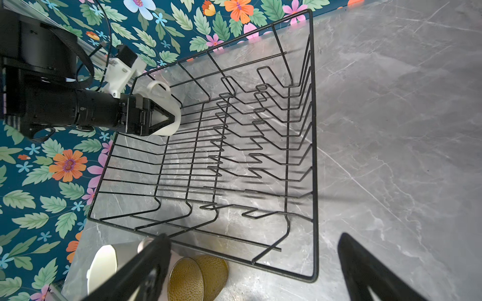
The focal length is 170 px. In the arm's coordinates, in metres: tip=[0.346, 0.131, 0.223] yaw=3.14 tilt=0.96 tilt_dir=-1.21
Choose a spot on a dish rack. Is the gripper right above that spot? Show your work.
Dish rack: pixel (216, 185)
Spot straight below the gripper: (310, 232)
Gap right in the picture: about -0.184 m
Gap up in the picture: about 0.083 m
Picture right, in the arm's axes = (cos(yaw), sin(yaw)) = (cos(3.14), sin(3.14)) = (-1.000, 0.002)
Picture up, in the arm's axes = (-sin(yaw), cos(yaw)) = (-0.002, -1.000)
Move = gap right * picture right + gap up * picture up = -0.184 * (-1.000, 0.002) + 0.083 * (-0.002, -1.000) = (0.184, -0.083) m
New position = tip + move = (0.346, 0.131) + (0.184, -0.083) = (0.530, 0.048) m
Length of the move = sqrt(0.184^2 + (-0.083)^2) = 0.202 m
Lined up (within 0.02 m)? 0.202 >= 0.02, so no
